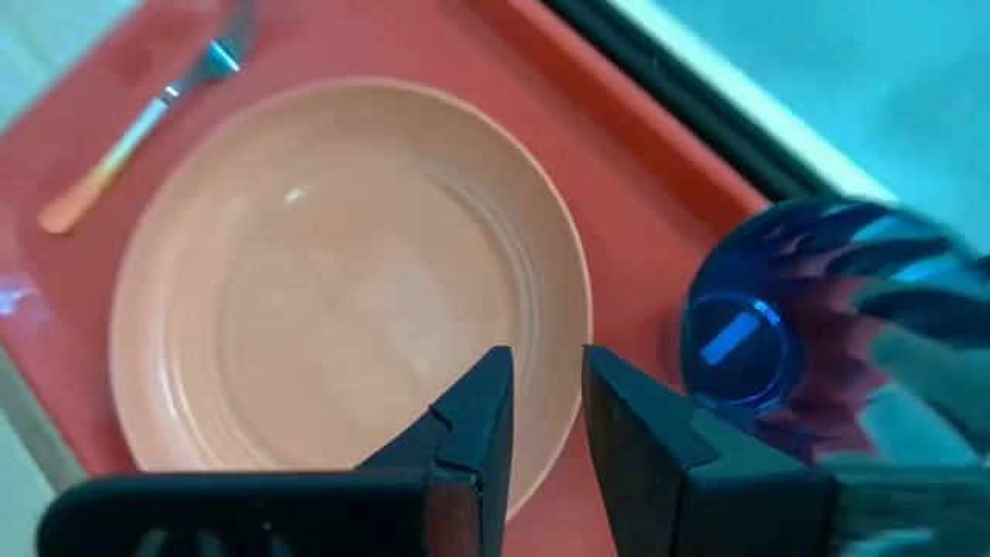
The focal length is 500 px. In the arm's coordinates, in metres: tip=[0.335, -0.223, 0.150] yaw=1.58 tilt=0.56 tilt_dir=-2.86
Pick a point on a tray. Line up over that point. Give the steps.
Tray: at (658, 198)
Going straight down, the gripper lands at: (574, 367)
Gap right in the image ≈ 0.047 m
Gap up in the image ≈ 0.090 m
Image right, in the arm's axes = (cos(yaw), sin(yaw)) = (cos(1.58), sin(1.58)) = (-0.009, 1.000)
Image up, in the arm's axes = (-sin(yaw), cos(yaw)) = (-1.000, -0.009)
Move = gap right × image right + gap up × image up = 0.047 × (-0.009, 1.000) + 0.090 × (-1.000, -0.009) = (-0.090, 0.046) m
Target = tip + move = (0.335, -0.223) + (-0.090, 0.046) = (0.245, -0.177) m
Length of the move = √((-0.090)² + 0.046²) = 0.101 m
Lined up before the move (within 0.02 m)? 0.101 ≥ 0.02, so no
